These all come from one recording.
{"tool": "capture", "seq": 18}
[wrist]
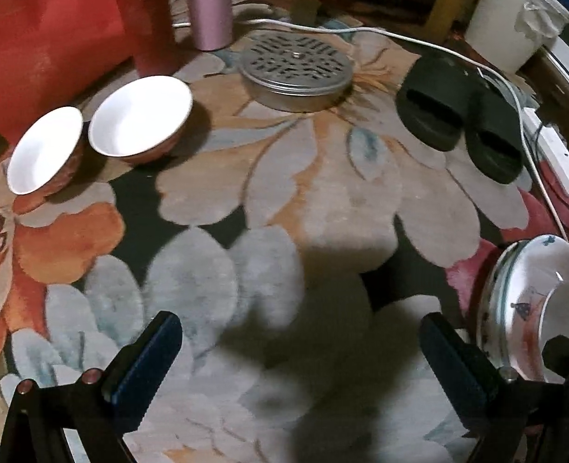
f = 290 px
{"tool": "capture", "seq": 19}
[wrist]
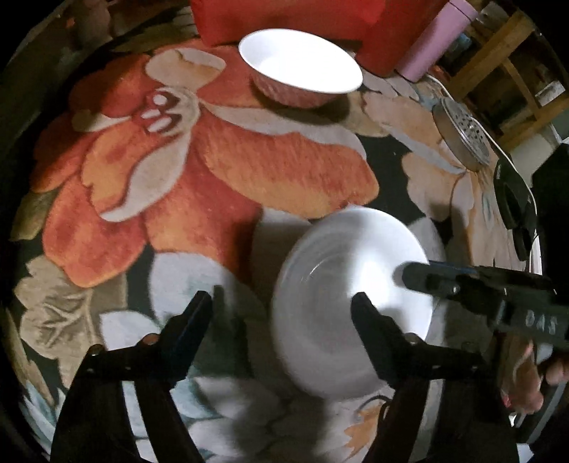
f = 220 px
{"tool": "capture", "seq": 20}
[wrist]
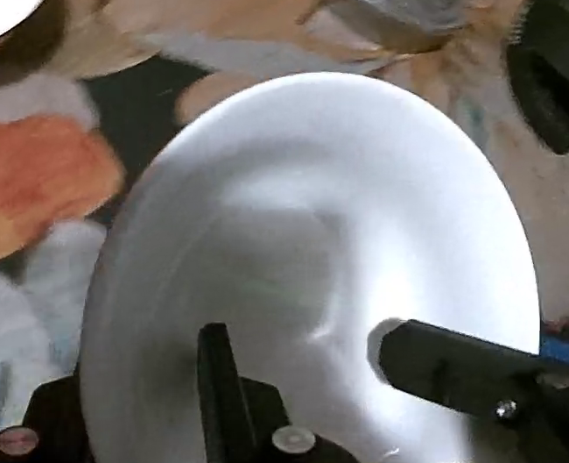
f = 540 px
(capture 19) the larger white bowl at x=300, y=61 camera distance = 17.1 cm
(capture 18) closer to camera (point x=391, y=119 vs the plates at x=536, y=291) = the plates at x=536, y=291
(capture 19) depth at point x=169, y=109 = 15.7 cm
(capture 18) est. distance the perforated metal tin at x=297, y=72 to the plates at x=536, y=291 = 35.8 cm
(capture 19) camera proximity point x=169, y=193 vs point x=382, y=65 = point x=169, y=193
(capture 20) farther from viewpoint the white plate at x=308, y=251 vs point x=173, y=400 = the white plate at x=308, y=251
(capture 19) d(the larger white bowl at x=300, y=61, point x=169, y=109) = 13.9 cm
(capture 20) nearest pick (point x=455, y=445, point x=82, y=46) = point x=455, y=445
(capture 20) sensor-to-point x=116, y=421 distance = 8.5 cm
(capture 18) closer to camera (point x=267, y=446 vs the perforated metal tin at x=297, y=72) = point x=267, y=446
